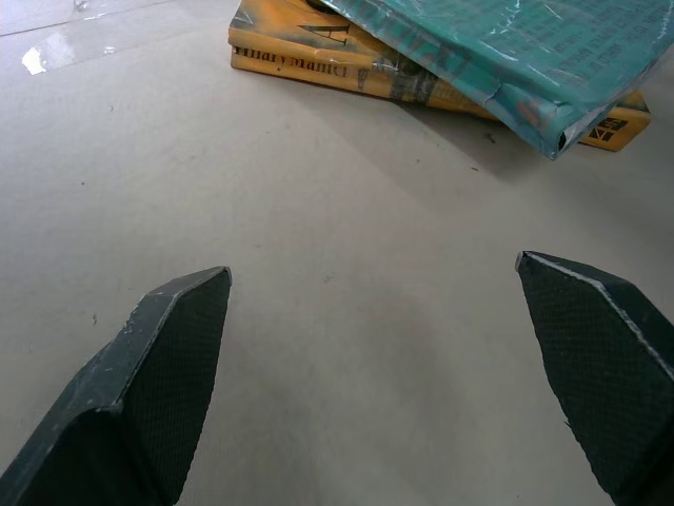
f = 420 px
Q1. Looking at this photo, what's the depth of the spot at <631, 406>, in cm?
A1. 6.5cm

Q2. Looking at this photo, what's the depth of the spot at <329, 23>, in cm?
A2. 20.7cm

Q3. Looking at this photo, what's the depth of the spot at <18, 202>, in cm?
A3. 13.9cm

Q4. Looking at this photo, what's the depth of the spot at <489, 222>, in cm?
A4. 16.8cm

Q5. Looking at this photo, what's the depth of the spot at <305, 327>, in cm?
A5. 12.7cm

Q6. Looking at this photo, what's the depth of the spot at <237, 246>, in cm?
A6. 14.2cm

